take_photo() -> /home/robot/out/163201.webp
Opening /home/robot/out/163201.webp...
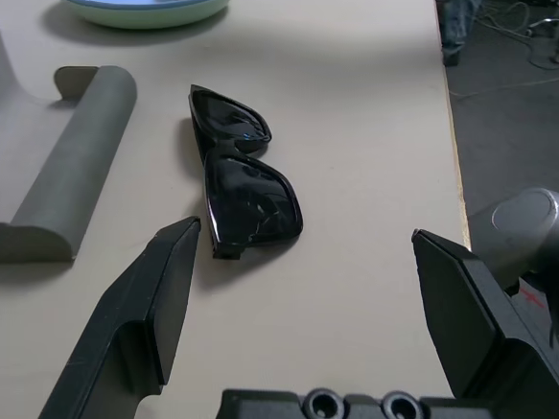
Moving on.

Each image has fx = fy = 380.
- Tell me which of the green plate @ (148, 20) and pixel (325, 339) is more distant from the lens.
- the green plate @ (148, 20)
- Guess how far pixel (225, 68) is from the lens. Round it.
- around 33 centimeters
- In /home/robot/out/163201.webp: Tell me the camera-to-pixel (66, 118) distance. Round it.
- around 27 centimeters
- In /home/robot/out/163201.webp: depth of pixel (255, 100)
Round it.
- around 30 centimeters
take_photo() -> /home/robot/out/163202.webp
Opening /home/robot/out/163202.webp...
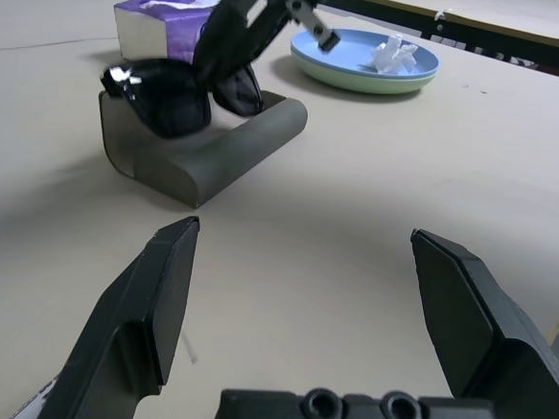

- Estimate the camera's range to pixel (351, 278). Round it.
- around 22 centimeters
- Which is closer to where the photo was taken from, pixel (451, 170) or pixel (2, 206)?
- pixel (2, 206)
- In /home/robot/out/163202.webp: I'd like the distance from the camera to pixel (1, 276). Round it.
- around 19 centimeters
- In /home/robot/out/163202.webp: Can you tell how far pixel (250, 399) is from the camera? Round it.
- around 6 centimeters
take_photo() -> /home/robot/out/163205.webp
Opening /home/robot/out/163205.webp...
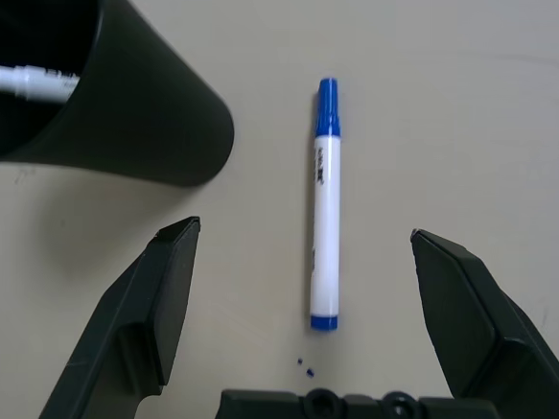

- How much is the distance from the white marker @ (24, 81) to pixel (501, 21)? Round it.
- around 21 centimeters
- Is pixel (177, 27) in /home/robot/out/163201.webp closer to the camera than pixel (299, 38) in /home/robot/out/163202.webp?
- yep
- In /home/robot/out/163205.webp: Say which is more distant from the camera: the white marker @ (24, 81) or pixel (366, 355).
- pixel (366, 355)
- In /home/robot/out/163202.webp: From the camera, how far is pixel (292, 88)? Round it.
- around 45 centimeters
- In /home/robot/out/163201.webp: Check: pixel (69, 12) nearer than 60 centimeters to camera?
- yep
